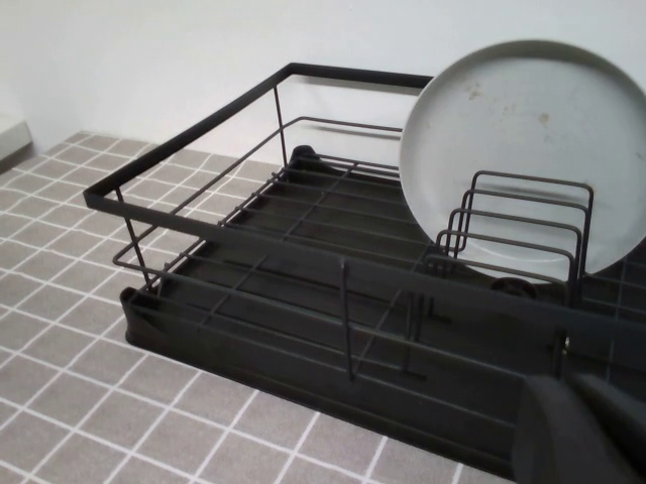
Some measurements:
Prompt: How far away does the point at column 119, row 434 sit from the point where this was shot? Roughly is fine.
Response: 16 in.

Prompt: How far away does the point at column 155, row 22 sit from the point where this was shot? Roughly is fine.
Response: 27 in.

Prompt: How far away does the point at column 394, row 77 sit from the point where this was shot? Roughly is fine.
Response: 24 in.

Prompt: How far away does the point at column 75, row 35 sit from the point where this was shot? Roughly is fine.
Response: 28 in.

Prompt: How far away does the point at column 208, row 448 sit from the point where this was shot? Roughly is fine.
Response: 15 in.

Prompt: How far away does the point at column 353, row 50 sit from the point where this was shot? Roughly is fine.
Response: 24 in.

